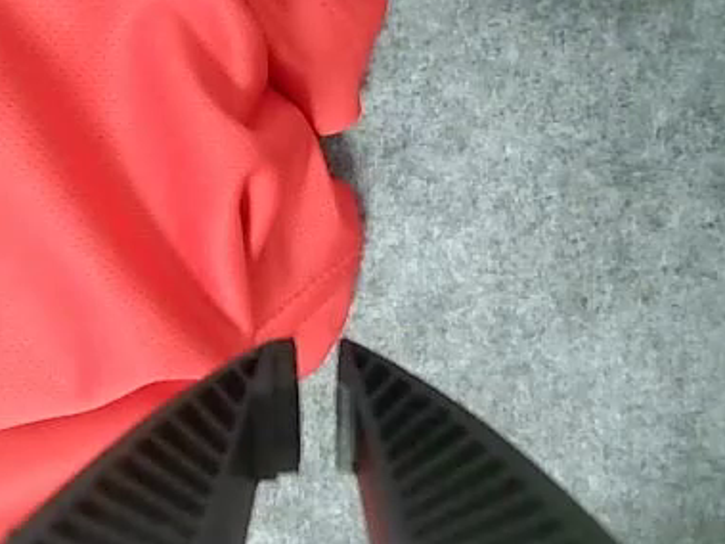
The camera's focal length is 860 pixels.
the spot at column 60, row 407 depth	18.4cm
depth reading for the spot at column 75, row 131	17.1cm
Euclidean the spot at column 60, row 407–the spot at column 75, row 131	5.9cm
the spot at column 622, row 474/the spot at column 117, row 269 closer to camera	The spot at column 117, row 269
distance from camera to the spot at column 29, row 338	17.8cm
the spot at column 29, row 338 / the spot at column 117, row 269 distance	2.5cm
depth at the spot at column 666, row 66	21.7cm
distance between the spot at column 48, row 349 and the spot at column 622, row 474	16.1cm
